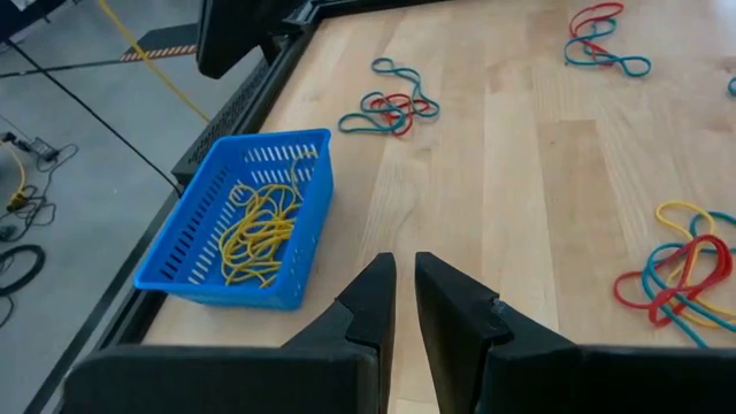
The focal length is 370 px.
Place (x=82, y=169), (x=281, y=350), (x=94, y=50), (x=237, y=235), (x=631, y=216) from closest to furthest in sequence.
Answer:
(x=281, y=350), (x=631, y=216), (x=237, y=235), (x=82, y=169), (x=94, y=50)

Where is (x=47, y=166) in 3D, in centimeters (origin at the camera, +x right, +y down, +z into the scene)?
(-194.8, -26.8, 222.0)

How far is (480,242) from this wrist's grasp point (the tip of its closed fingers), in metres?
0.182

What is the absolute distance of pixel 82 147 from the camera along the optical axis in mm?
2261

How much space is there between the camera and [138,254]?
157.0cm

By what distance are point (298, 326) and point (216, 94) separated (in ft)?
7.531

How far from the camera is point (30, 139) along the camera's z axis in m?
2.468

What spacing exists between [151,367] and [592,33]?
504 mm

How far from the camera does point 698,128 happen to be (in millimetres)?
297

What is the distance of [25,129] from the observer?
2.579 meters

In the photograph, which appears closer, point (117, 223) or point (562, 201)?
point (562, 201)

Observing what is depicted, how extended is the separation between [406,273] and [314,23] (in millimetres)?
455

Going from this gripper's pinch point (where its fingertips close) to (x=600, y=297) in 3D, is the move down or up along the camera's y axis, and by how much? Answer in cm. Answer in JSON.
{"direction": "down", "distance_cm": 3.5}

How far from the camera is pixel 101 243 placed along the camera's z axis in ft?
5.496

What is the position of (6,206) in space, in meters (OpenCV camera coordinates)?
(-2.015, -0.024, 2.039)

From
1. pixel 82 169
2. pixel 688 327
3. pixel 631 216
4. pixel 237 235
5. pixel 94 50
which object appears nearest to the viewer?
pixel 688 327

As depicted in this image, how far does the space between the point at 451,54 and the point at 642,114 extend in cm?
21.4

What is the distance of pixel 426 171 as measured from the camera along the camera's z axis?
1.095 ft

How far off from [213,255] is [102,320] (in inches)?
56.81

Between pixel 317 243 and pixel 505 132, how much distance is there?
0.649 feet

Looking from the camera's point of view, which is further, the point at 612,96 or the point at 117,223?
the point at 117,223

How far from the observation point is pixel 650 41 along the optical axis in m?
0.377

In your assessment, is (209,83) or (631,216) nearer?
(631,216)

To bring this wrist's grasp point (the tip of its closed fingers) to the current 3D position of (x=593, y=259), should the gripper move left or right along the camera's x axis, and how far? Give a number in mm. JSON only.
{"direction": "right", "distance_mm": 140}

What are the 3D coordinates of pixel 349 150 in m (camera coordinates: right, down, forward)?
(-0.022, -0.061, 0.378)

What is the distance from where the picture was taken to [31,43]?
11.984 ft

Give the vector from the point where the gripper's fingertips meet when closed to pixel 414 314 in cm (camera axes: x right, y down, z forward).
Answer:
(1.9, 5.1, 14.3)
